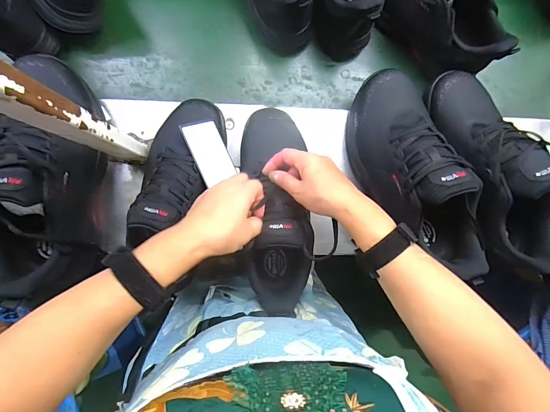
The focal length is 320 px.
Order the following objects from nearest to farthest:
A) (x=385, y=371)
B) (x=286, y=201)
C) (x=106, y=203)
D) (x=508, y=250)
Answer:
(x=385, y=371) < (x=286, y=201) < (x=508, y=250) < (x=106, y=203)

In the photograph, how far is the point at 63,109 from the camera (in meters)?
0.259

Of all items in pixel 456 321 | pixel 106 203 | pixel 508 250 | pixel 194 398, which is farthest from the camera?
pixel 106 203

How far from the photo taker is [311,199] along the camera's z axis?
35.8 centimetres

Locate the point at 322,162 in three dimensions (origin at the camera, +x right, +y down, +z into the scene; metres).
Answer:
(0.054, -0.050, 0.371)

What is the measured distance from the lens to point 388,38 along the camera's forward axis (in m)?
0.571

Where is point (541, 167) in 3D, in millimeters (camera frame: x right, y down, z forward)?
(330, -48, 400)

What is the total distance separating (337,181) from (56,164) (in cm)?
33.1

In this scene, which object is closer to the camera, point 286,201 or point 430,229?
point 286,201

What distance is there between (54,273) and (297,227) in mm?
313

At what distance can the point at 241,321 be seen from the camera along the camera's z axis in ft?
1.062

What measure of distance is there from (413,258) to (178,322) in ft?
1.095

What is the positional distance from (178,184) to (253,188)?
10.7 centimetres

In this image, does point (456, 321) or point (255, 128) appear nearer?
point (456, 321)

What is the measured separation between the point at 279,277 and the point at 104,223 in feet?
0.916

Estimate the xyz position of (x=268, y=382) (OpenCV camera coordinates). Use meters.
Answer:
(-0.004, 0.103, 0.188)

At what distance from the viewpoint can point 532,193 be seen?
39.5cm

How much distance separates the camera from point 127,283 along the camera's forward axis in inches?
10.25

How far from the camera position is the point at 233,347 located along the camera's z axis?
0.264m

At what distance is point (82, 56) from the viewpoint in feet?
1.676

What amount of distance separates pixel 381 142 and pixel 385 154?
0.062 feet

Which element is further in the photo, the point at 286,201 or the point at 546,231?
the point at 546,231

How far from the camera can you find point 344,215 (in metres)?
0.334
